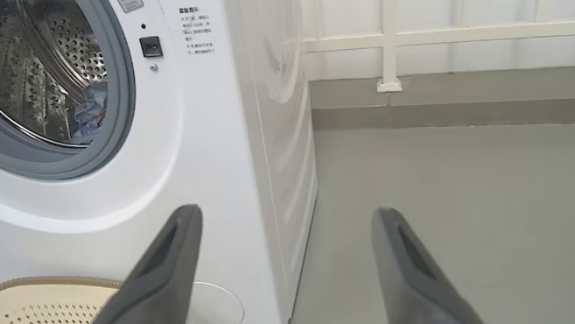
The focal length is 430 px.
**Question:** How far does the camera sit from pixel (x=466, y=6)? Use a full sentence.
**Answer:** The camera's distance to pixel (x=466, y=6) comes out to 107.9 cm.

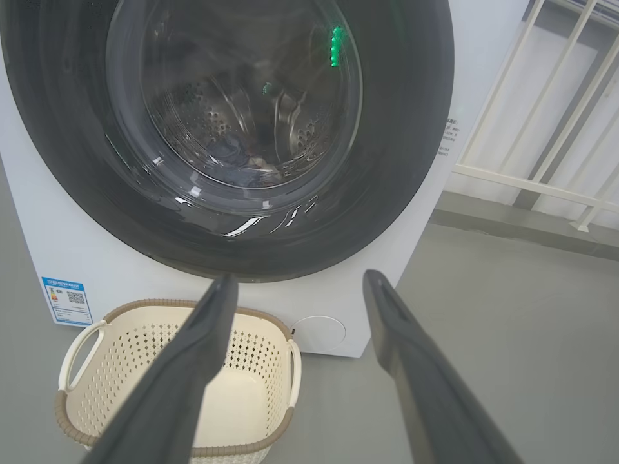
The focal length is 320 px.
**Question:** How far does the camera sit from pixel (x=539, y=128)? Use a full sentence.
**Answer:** The camera's distance to pixel (x=539, y=128) comes out to 122.8 cm.

